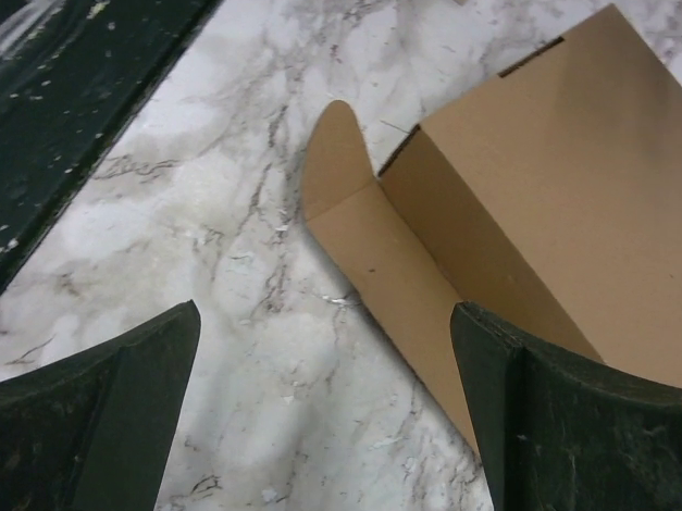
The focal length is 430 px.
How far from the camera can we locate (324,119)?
0.753 ft

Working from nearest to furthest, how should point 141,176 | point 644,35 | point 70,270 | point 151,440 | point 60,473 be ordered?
point 60,473 → point 151,440 → point 70,270 → point 141,176 → point 644,35

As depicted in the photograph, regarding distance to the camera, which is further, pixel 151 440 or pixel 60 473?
pixel 151 440

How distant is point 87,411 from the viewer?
0.083m

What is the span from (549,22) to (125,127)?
33.0cm

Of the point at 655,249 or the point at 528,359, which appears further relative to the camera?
the point at 655,249

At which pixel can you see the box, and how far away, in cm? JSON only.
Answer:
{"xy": [548, 179], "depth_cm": 21.4}

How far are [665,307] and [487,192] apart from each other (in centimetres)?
11.0

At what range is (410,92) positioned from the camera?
28.7cm

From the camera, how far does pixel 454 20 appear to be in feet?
1.036

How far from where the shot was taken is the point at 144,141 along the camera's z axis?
0.231 meters

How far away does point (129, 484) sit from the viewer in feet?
0.327

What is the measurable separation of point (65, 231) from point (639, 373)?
28.3 cm

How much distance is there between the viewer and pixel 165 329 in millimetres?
120

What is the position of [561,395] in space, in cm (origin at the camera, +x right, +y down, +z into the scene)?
(4.0, 2.5, 7.7)

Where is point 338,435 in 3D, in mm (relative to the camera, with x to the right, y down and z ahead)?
(-1, 92, 217)

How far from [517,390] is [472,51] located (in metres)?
0.287

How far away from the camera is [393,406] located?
228 millimetres
